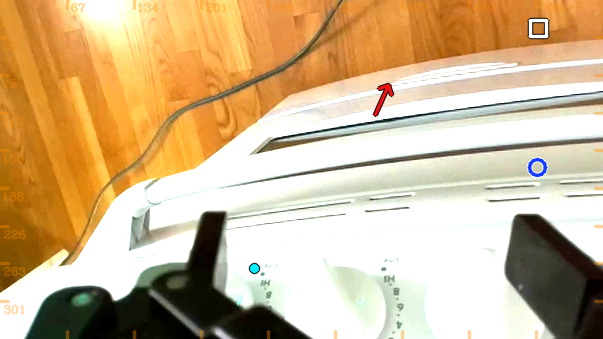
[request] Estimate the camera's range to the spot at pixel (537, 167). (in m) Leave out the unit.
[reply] 0.380
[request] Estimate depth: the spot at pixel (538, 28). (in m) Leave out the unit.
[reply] 1.021
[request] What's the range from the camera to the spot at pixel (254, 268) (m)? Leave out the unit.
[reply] 0.313
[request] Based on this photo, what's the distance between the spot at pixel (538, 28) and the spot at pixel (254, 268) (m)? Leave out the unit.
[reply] 0.911
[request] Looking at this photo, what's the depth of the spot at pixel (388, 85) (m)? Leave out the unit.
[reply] 0.830
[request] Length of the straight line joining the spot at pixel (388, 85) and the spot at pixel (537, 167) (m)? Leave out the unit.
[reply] 0.469
